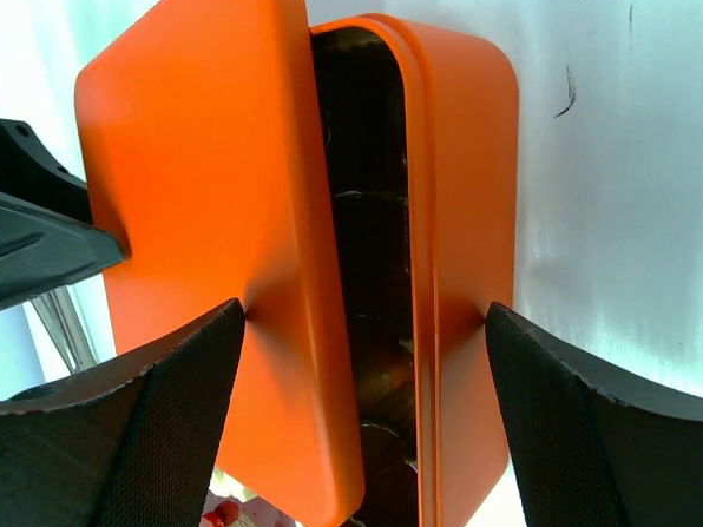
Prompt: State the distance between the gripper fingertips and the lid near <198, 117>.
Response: ~3.2in

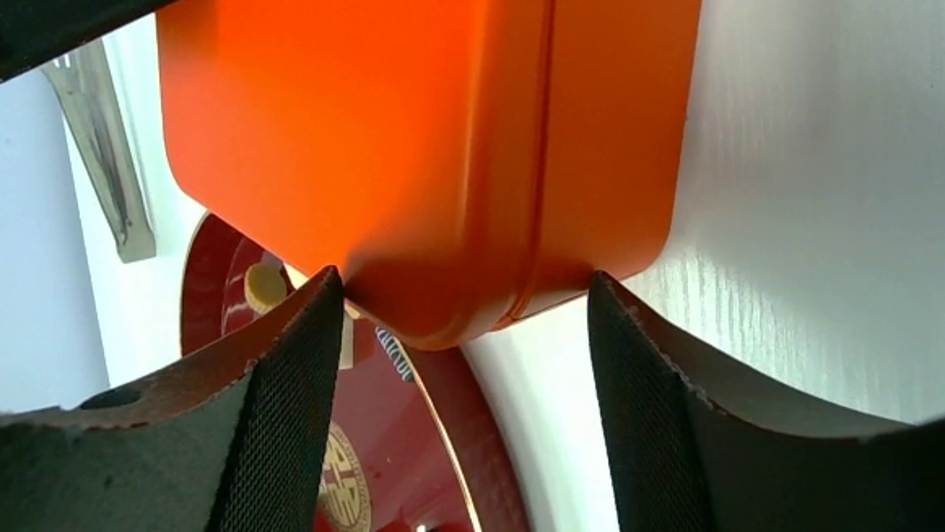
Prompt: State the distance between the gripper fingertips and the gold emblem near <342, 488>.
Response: ~8.6in

